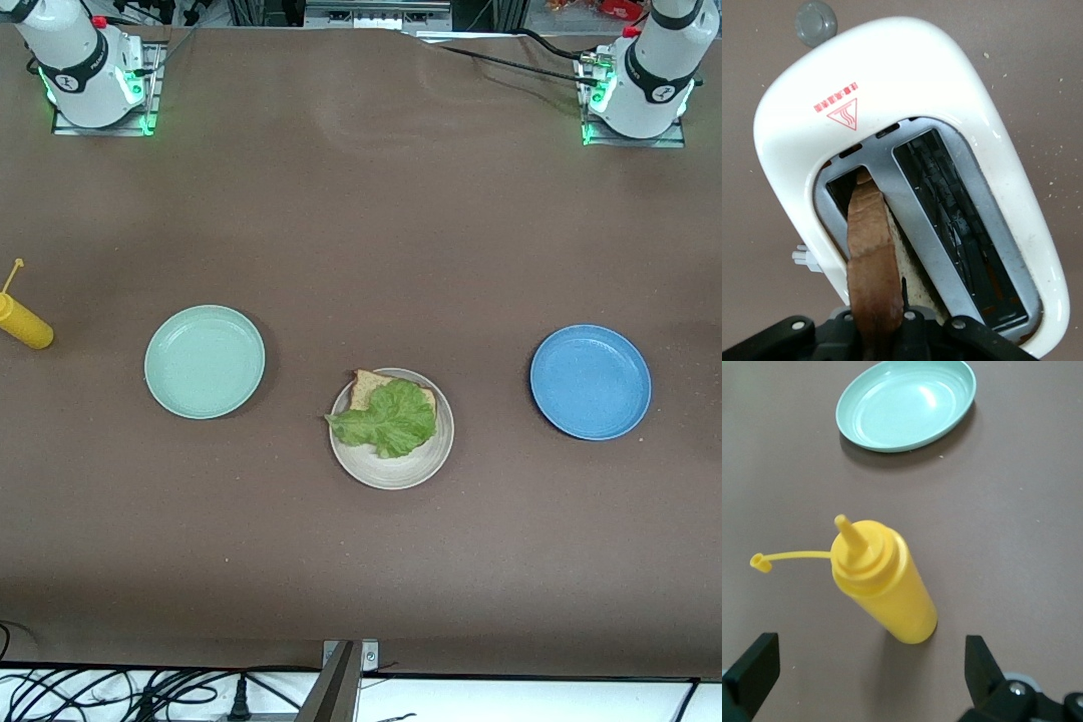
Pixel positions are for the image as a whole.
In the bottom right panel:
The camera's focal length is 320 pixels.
Question: The bottle at x=881, y=590: lateral and vertical shift needed to align the TCP?
Answer: Right by 0.3 cm, then up by 2.2 cm

Question: How deep is the bottle at x=881, y=590 relative to the fingertips, in the gripper's pointing direction?
Answer: ~1.6 cm

